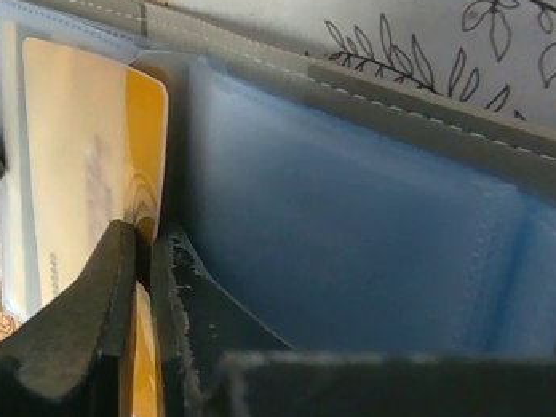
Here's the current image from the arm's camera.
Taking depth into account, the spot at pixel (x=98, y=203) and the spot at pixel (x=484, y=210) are 8.9 centimetres apart.
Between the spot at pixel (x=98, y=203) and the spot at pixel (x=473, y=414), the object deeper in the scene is the spot at pixel (x=98, y=203).
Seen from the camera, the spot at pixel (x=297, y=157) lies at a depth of 11.6 centimetres.
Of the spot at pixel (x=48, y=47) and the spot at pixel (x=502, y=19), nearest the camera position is the spot at pixel (x=502, y=19).
